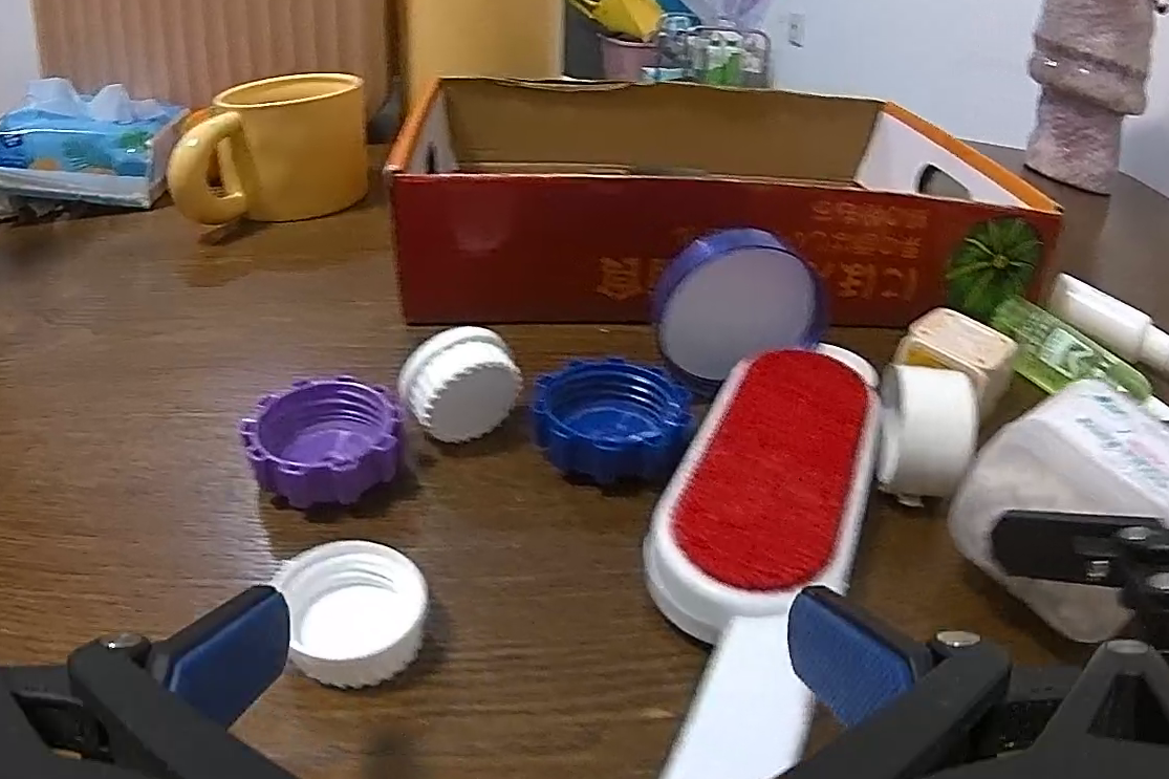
camera range to the yellow ceramic mug - 43.2 cm
grip width for the purple notched plastic cap seen at (302, 441) - 5.1 cm
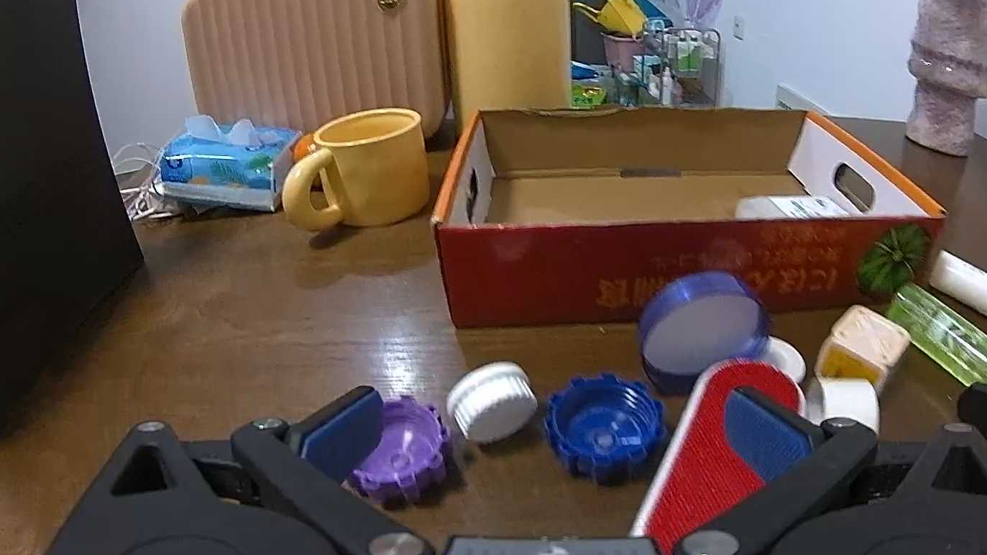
camera range to the white ribbed plastic cap seen at (492, 400) - 22.6 cm
grip width for the white ribbed plastic cap seen at (492, 400) - 3.7 cm
